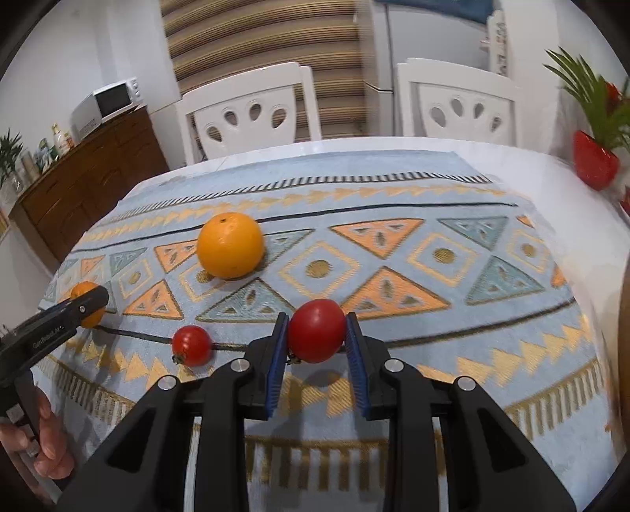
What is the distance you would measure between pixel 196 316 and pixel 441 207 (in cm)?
24.3

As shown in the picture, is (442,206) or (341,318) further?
(442,206)

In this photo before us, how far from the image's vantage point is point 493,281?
0.152m

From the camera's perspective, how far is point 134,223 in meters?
0.290

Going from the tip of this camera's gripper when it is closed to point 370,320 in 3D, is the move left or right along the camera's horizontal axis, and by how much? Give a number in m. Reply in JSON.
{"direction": "right", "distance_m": 0.035}

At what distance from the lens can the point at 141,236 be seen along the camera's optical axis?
0.862ft

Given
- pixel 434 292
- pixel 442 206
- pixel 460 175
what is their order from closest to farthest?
pixel 434 292 → pixel 442 206 → pixel 460 175

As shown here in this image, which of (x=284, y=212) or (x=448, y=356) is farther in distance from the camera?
(x=284, y=212)

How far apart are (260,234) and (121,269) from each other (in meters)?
0.199

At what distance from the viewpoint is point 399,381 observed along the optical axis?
69 millimetres

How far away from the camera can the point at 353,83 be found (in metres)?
1.272

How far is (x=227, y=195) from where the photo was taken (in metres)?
0.286

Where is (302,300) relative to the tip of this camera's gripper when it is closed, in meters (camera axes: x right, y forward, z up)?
(-0.010, 0.044, 0.008)

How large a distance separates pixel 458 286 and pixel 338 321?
105 millimetres

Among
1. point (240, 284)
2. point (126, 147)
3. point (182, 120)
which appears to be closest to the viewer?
point (240, 284)

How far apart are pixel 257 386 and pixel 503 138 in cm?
72.5

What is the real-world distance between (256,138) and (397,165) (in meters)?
0.397

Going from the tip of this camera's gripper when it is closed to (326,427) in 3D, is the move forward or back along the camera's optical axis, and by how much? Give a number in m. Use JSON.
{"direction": "back", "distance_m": 0.018}

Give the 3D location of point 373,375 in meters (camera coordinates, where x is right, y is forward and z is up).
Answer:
(0.020, 0.075, -0.040)

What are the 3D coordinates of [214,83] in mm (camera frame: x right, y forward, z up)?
(-256, 454, 444)

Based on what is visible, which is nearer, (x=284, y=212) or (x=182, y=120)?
(x=284, y=212)

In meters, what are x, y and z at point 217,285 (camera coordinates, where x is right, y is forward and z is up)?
(-0.082, 0.192, -0.021)

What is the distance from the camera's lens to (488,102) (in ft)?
1.289

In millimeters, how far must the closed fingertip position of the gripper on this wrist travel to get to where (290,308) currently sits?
44

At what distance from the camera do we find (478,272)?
0.161 meters

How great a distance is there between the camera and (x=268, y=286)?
0.185 m

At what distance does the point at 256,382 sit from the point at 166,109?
2064mm
